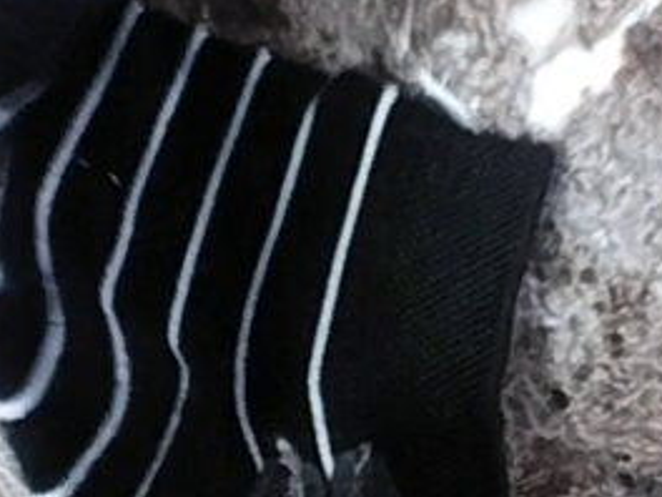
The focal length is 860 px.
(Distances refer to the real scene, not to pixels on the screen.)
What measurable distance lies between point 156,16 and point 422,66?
3.7 centimetres

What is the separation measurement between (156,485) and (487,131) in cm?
6.4

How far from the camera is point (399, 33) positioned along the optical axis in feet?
0.368

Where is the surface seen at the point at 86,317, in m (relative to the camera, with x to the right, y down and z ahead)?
(-0.031, 0.009, 0.108)

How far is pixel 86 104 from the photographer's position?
0.360 feet

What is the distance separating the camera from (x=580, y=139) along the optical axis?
11.1 centimetres

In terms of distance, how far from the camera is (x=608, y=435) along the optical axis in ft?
0.371

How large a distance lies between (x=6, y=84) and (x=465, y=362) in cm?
6.7

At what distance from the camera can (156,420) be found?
0.109 metres

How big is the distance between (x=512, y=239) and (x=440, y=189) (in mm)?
12

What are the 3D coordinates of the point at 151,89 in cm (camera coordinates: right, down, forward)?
(-2.4, -2.1, 11.1)

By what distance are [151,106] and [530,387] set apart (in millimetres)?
63

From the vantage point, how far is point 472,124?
112 mm

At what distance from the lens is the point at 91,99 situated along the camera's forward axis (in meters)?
0.110

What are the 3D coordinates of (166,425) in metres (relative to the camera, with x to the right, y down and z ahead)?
(-0.021, 0.023, 0.109)

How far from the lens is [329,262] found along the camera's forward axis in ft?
0.360

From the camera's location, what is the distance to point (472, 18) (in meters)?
0.111

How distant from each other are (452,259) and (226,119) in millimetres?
35
